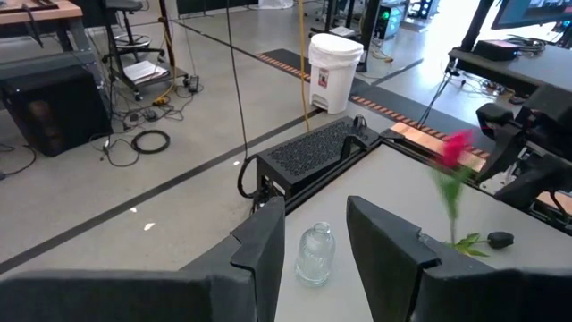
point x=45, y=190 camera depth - 1.8 meters
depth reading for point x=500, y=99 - 3.1 meters
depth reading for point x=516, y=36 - 1.2 meters
